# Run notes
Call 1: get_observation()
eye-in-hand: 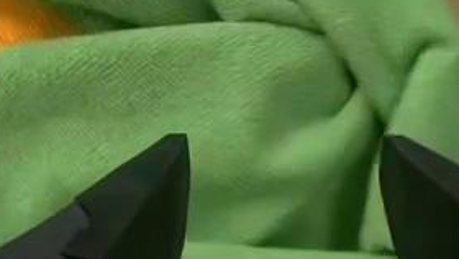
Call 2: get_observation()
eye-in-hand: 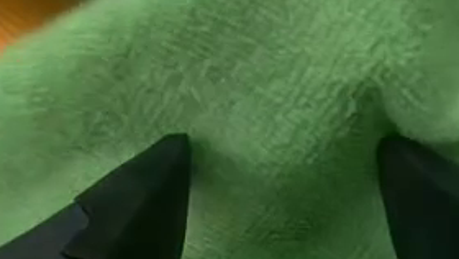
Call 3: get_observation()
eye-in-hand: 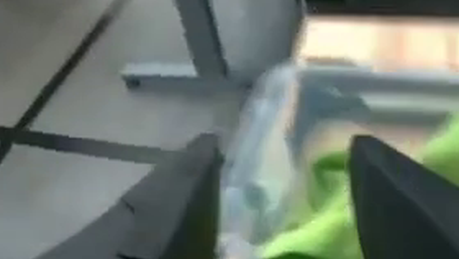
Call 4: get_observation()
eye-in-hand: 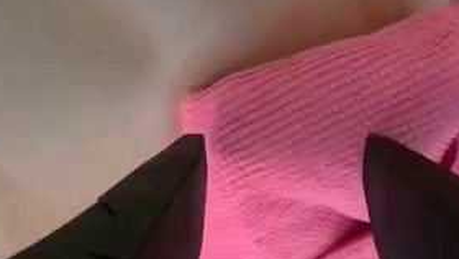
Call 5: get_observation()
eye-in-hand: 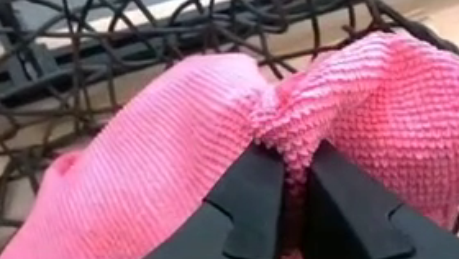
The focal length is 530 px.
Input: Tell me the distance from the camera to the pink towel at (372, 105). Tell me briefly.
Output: 10.7 centimeters, roughly.
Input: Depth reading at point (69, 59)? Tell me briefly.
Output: Looks like 30.1 centimeters.
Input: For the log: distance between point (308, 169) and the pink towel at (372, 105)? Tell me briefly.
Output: Just about 2.7 centimeters.
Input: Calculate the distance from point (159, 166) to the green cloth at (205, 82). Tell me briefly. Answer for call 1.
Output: About 7.8 centimeters, straight-line.
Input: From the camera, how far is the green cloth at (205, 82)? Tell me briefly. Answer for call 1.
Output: 16.4 centimeters.
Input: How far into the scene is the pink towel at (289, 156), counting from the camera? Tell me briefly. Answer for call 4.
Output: Depth: 11.8 centimeters.
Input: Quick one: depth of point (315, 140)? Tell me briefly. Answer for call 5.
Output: Somewhere near 9.6 centimeters.
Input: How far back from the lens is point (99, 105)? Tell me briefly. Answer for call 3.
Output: 207.9 centimeters, roughly.
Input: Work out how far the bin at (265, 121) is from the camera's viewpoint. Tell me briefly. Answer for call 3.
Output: The depth is 42.9 centimeters.
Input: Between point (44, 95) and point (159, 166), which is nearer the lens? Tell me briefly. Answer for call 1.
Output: Closer: point (159, 166)
